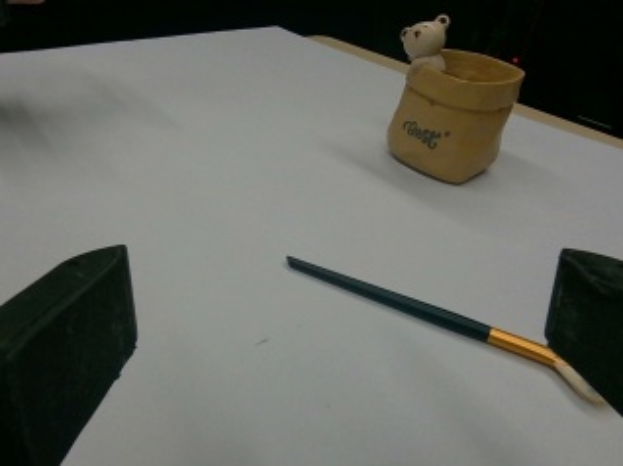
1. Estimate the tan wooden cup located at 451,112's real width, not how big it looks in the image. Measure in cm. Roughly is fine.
Close to 7 cm.
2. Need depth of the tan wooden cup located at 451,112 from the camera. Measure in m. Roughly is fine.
Looks like 0.29 m.
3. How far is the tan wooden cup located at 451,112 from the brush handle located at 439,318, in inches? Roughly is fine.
About 6 in apart.
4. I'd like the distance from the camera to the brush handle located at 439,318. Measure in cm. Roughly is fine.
It's 21 cm away.
